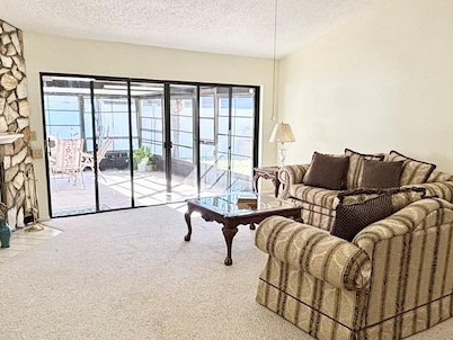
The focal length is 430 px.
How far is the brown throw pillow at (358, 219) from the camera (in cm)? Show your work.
Opposite edges: (330, 233), (390, 194)
True size ≈ 44.5 cm
Apparent size = √((390 − 330)² + (233 − 194)²) = 72 px
Depth = focal length × true size ÷ apparent size = 430 × 44.5 ÷ 72 = 265.8 cm
